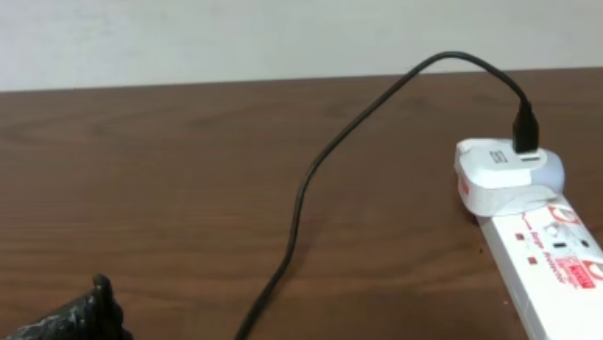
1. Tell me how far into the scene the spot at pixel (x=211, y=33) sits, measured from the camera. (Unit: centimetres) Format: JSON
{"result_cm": 59.5}
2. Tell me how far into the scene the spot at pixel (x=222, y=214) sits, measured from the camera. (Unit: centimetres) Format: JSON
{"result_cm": 40.6}
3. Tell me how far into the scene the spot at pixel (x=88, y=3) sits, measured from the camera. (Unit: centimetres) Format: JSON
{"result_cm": 58.2}
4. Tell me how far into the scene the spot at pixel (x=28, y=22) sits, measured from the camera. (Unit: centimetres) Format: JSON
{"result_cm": 59.6}
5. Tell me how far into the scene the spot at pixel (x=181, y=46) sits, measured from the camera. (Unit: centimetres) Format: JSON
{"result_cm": 60.4}
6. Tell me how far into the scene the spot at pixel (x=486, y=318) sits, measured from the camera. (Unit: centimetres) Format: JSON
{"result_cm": 29.2}
